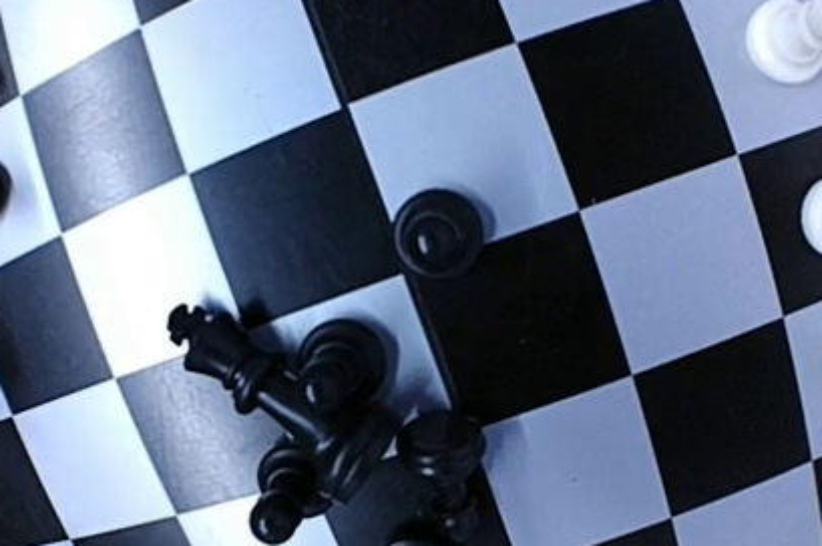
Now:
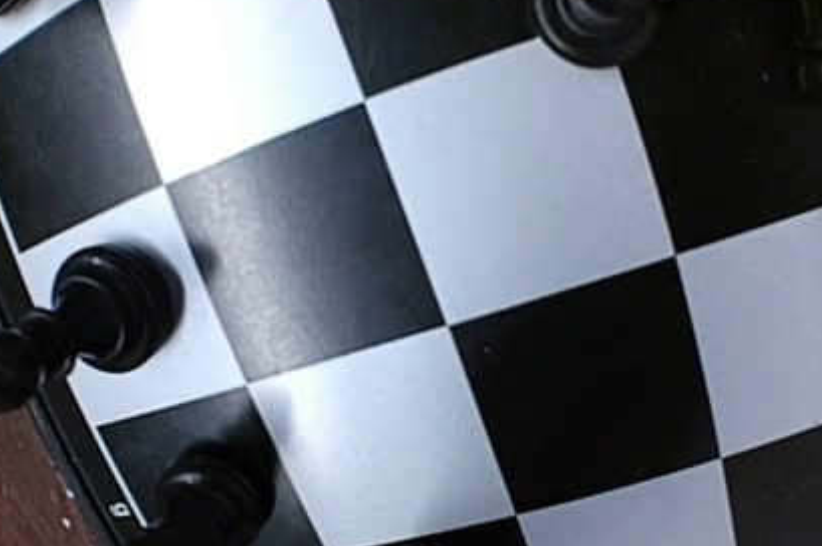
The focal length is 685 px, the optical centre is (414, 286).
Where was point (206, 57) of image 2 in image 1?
[83, 473]
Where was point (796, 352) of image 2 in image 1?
out of view
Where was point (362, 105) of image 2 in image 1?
[174, 517]
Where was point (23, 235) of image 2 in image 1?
out of view
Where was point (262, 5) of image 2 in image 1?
[111, 450]
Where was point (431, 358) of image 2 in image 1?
out of view
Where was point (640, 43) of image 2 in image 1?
[324, 506]
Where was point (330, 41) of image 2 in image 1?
[153, 478]
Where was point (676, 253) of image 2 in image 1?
out of view
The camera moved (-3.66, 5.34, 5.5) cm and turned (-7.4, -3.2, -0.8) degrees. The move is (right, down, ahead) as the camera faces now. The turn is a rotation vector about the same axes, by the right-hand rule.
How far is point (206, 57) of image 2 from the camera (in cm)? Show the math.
Match in image 1: (83, 473)
Lens distortion: too large to triangulate
Depth ≈ 8.6 cm
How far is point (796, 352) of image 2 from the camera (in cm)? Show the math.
Match in image 1: out of view, so can't triangulate
Depth ≈ 8.4 cm
